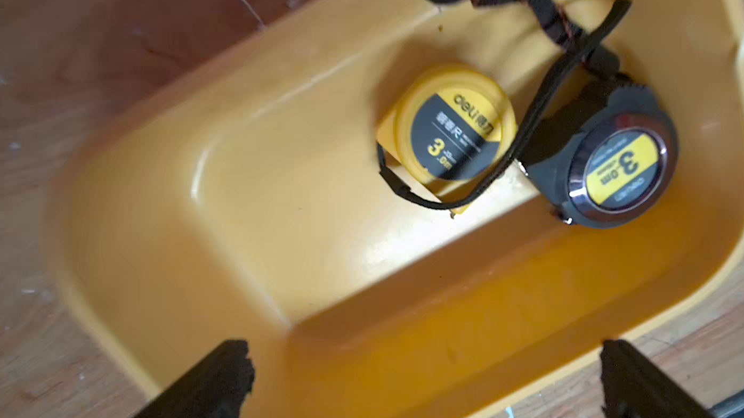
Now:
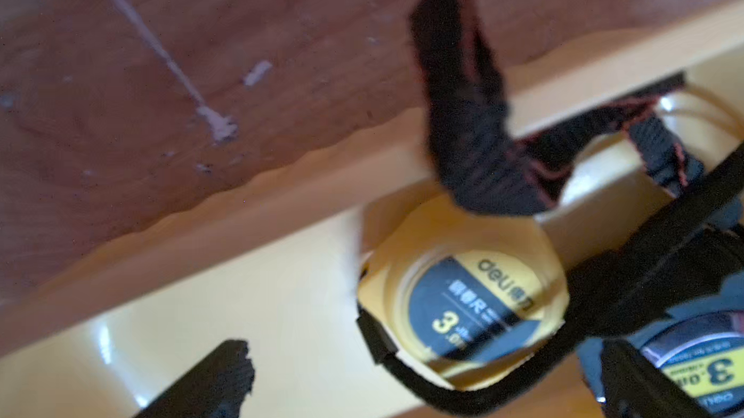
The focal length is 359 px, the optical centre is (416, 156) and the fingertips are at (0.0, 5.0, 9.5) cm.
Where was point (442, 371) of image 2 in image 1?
[439, 190]
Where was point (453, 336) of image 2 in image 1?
[442, 158]
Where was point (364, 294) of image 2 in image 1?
[379, 132]
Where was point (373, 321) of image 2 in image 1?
[391, 167]
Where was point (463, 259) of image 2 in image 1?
[443, 95]
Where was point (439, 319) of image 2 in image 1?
[432, 144]
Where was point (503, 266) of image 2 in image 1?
[470, 99]
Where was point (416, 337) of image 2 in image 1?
[417, 161]
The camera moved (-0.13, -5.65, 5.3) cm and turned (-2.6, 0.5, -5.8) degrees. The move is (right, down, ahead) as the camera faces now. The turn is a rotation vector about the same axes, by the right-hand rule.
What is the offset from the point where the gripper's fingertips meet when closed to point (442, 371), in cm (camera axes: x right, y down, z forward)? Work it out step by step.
Same point in image 1: (439, 190)
Lens distortion: small
With the camera's turn undone = (439, 190) rotated by (2.6, -0.5, 5.8) degrees = (433, 176)
Parallax in y = 176 − 371 = -195 px
Pixels from centre = 176 − 156 = 20 px
Depth = (focal length × move down − pixels from centre × move ahead) ÷ parallax = (359 × (-5.65) − 20 × 5.3) ÷ (-195) = (-2028.35 − 106) ÷ (-195) = -2134.35 ÷ (-195) = 10.9 cm
Right of the camera ≈ 0.8 cm
Down from the camera ≈ 6.1 cm
Offset = (right, down, depth) − fingertips = (0.8, 6.1, 10.9) − (0.0, 5.0, 9.5) = (0.8, 1.1, 1.4) cm
Would the fingertips close on that exact spot? maybe
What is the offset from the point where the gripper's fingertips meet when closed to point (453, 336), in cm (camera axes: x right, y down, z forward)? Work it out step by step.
Same point in image 1: (442, 158)
Lens distortion: small
With the camera's turn undone = (442, 158) rotated by (2.6, -0.5, 5.8) degrees = (439, 144)
Parallax in y = 144 − 336 = -192 px
Pixels from centre = 144 − 156 = -12 px
Depth = (focal length × move down − pixels from centre × move ahead) ÷ parallax = (359 × (-5.65) − (-12) × 5.3) ÷ (-192) = (-2028.35 − (-63.6)) ÷ (-192) = -1964.75 ÷ (-192) = 10.2 cm
Right of the camera ≈ 1.1 cm
Down from the camera ≈ 4.9 cm
Offset = (right, down, depth) − fingertips = (1.1, 4.9, 10.2) − (0.0, 5.0, 9.5) = (1.1, -0.1, 0.7) cm
Would the fingertips close on that exact spot? maybe
